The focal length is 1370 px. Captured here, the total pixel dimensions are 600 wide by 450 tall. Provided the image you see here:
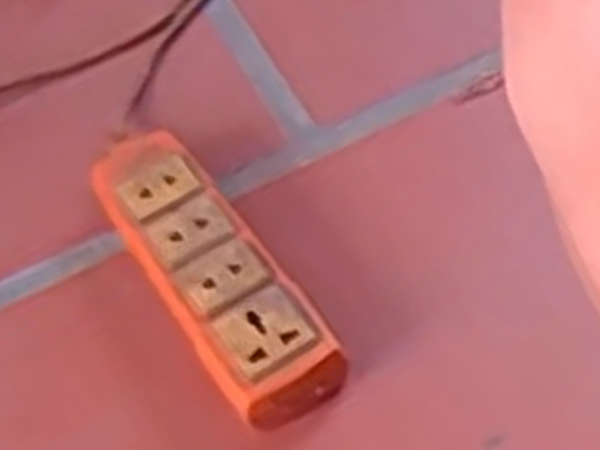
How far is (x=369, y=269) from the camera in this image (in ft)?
2.554

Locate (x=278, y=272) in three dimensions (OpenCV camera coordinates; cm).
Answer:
(-1.1, 2.6, 73.7)

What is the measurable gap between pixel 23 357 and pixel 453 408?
0.792 ft

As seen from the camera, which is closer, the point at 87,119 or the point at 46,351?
the point at 46,351

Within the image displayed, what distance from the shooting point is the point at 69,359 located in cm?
77.4

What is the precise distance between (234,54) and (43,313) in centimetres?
21.1

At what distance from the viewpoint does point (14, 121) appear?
887mm

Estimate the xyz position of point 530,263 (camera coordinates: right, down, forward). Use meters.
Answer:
(0.129, 0.022, 0.766)

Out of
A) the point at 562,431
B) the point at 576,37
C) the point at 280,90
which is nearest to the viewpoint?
the point at 576,37

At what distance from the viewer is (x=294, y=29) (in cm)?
89.4

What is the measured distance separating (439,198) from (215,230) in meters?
0.137

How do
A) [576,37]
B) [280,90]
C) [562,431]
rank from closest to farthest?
1. [576,37]
2. [562,431]
3. [280,90]

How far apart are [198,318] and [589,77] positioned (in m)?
0.457

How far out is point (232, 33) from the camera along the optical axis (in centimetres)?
90.0

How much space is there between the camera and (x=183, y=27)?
0.909m

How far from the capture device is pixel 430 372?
2.404 feet

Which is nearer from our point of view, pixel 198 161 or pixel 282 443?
pixel 282 443

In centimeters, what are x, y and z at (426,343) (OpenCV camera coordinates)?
(6.9, 6.4, 74.2)

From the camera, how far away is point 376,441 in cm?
71.8

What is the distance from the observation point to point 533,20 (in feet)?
1.008

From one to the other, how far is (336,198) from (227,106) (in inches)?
3.88

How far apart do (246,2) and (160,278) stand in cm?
24.0
